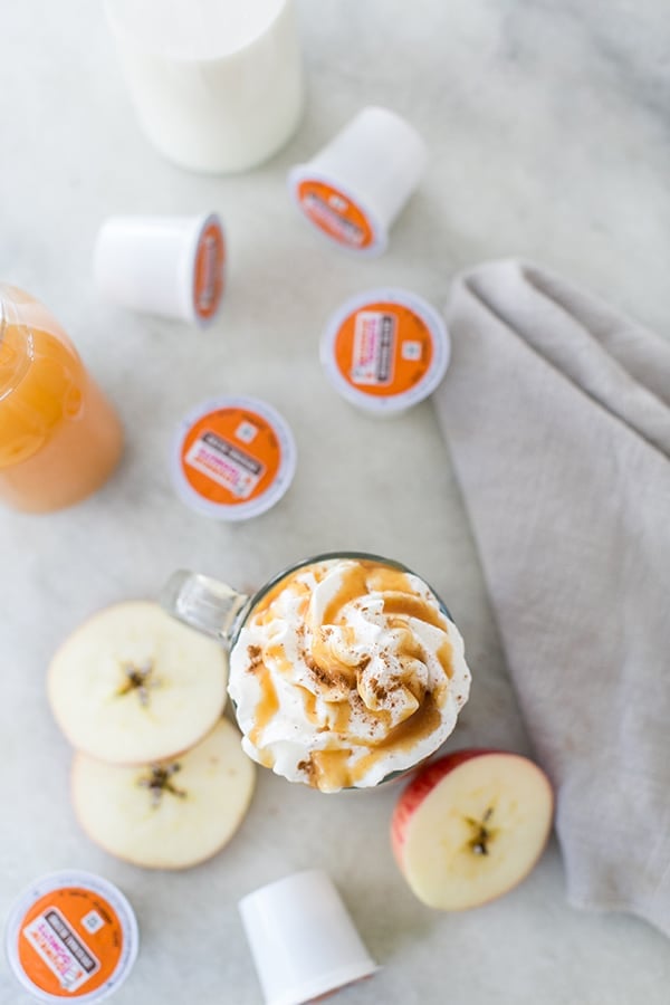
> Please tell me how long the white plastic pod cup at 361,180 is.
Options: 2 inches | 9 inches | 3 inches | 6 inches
2 inches
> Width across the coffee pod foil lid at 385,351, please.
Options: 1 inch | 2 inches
2 inches
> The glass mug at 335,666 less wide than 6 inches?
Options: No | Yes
Yes
